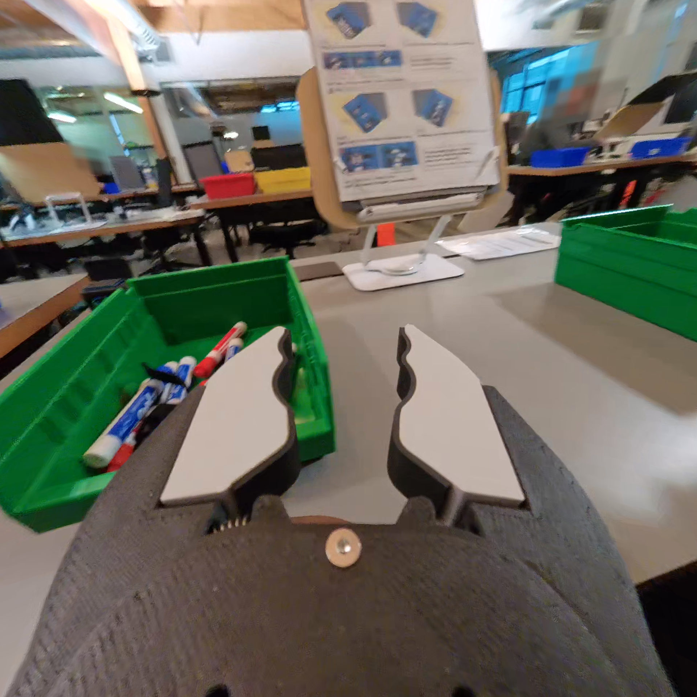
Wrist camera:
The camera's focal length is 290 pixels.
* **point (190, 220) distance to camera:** 1564 mm
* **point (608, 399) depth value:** 283 mm
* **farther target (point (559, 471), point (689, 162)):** point (689, 162)
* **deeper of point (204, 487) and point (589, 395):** point (589, 395)
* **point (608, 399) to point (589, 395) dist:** 16 mm
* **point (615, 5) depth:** 4604 mm
